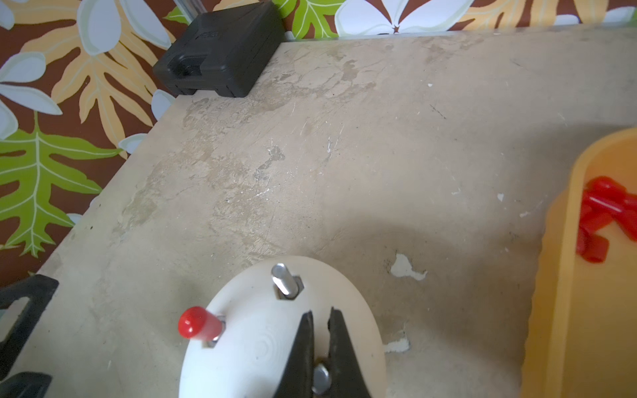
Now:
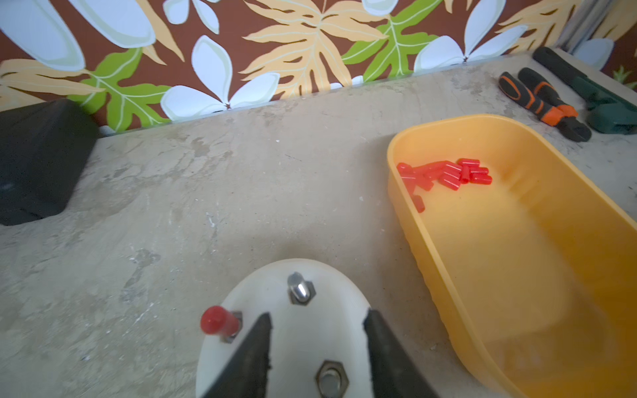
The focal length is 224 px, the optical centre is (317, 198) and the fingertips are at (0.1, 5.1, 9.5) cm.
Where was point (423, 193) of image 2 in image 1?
[621, 239]
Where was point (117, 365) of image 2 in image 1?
[239, 216]
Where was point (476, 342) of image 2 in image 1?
out of view
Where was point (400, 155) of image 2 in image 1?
[612, 166]
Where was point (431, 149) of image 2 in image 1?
out of view
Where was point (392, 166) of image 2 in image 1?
[577, 176]
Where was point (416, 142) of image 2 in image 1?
out of view
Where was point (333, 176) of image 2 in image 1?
[477, 152]
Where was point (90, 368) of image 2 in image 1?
[227, 208]
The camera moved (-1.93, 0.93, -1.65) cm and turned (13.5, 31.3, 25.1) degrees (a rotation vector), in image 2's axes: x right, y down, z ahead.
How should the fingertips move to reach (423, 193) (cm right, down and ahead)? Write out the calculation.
Same point in image 1: (621, 239)
Lens distortion: small, but non-square pixels can throw off triangulation
Depth by eye ≈ 27.9 cm
Right of the camera = (x − centre x) × depth / focal length = (423 − 317) × 27.9 / 224 = 13.2 cm
Down from the camera = (y − centre y) × depth / focal length = (193 − 198) × 27.9 / 224 = -0.6 cm
Offset = (right, down, depth) − fingertips = (13.2, -0.6, 27.9) − (0.1, 5.1, 9.5) = (13.1, -5.7, 18.4) cm
If I closed now, would that point be between the fingertips? no
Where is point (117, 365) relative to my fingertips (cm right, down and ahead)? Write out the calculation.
Same point in image 1: (239, 216)
Lens distortion: small
Without the rotation = (239, 216) rotated by (-13.5, -31.3, -25.1) degrees = (77, 381)
Parallax in x = 77 − 117 = -40 px
Pixels from centre = 77 − 317 = -240 px
Depth = (focal length × move right − pixels from centre × move ahead) / parallax = (224 × (-1.93) − (-240) × (-1.65)) / (-40) = (-432.32 − 396) / (-40) = -828.32 / (-40) = 20.7 cm
Right of the camera ≈ -18.5 cm
Down from the camera ≈ 14.5 cm
Offset = (right, down, depth) − fingertips = (-18.5, 14.5, 20.7) − (0.1, 5.1, 9.5) = (-18.6, 9.4, 11.2) cm
If I closed now, would that point be between the fingertips? no
